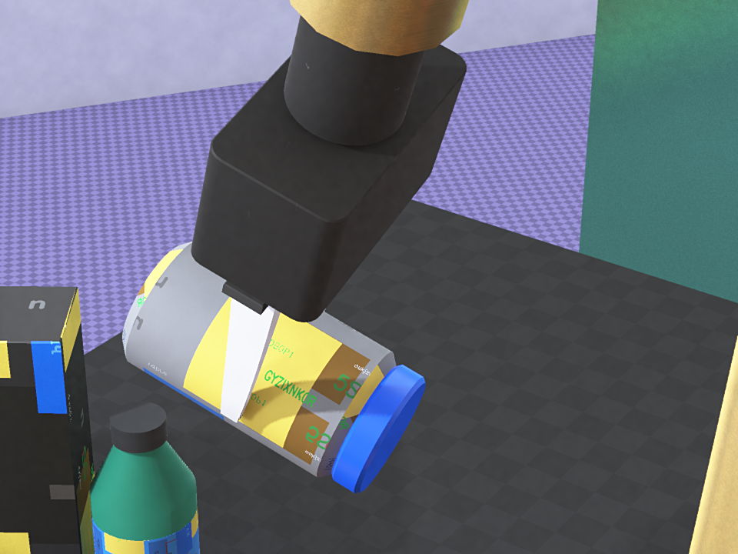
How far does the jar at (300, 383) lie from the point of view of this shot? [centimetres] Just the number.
74.9
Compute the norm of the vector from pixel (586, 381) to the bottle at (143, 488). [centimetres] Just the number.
41.9
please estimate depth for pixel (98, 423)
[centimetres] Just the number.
117.5
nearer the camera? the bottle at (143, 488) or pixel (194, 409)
bottle at (143, 488)
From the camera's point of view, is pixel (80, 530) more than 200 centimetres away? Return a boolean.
False
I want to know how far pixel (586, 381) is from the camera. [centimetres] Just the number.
122.6
